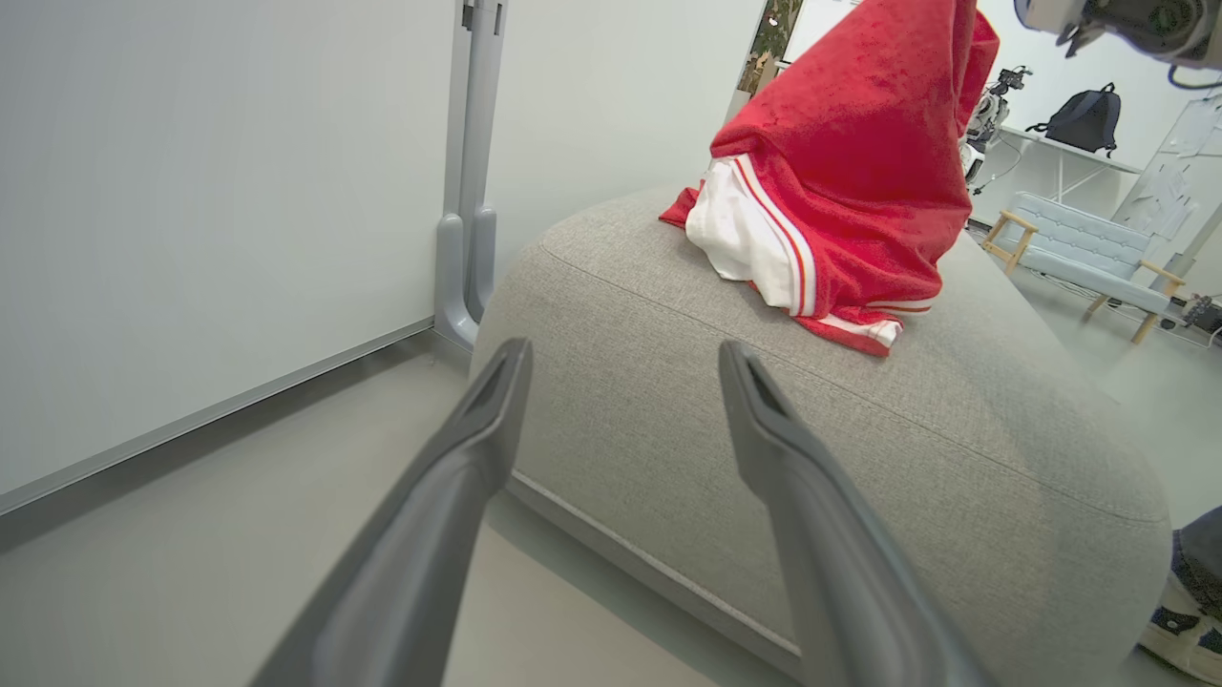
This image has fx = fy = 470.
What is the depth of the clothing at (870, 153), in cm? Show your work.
Actual span ≈ 18.2 cm
Edges: (768, 85), (966, 218)
Apparent span = √((966 - 768)² + (218 - 85)²) = 239 px
Distance = focal length · actual span / apparent span = 470 · 18.2 / 239 = 35.8 cm
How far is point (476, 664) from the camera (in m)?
0.400
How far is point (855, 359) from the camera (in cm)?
32.3
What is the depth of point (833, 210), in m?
0.347
